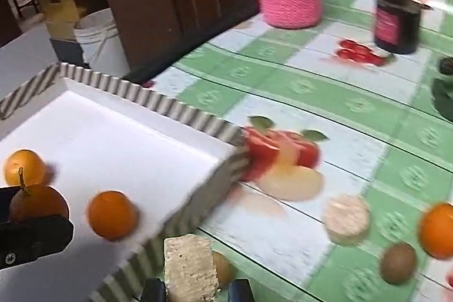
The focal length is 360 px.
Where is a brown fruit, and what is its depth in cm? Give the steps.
Location: (111, 212)
Opposite edges: (94, 195), (127, 234)
Apparent size = √((127 − 94)² + (234 − 195)²) = 51 px
True size ≈ 3.2 cm
Distance from the camera = focal length × true size ÷ apparent size = 360 × 3.2 ÷ 51 = 22.6 cm
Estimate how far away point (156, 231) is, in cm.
18.9
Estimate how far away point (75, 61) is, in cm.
209.7
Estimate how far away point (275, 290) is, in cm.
19.3
